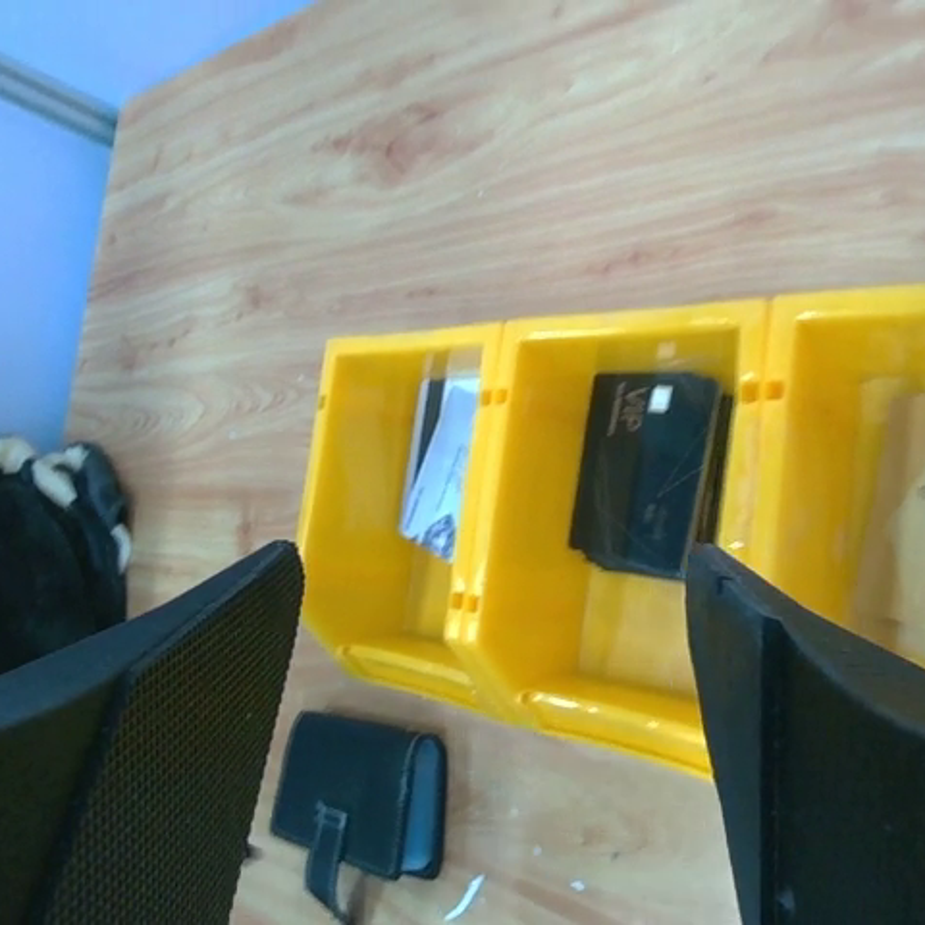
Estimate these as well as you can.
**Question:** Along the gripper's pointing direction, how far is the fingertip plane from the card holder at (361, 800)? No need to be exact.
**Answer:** 6 cm.

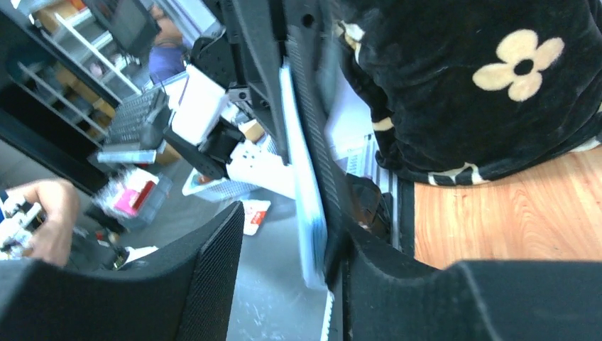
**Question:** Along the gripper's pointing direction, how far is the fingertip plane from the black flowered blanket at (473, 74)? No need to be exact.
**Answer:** 27 cm.

